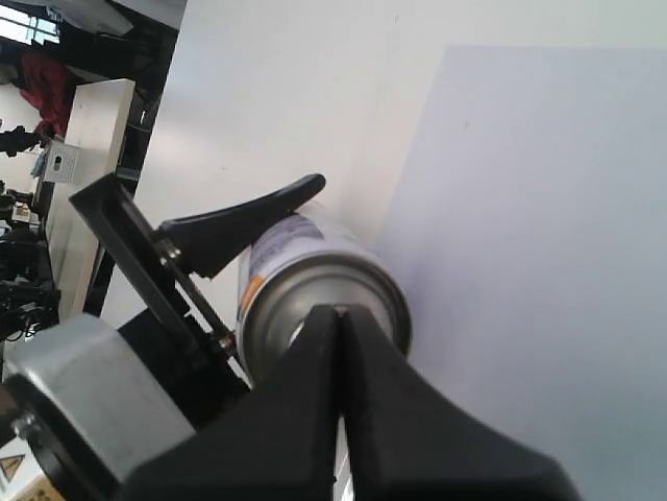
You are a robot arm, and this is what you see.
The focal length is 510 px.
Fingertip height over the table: 12 cm
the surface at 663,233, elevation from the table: 0 cm
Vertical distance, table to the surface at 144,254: 14 cm
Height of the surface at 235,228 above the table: 11 cm
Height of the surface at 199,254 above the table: 12 cm
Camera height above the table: 19 cm
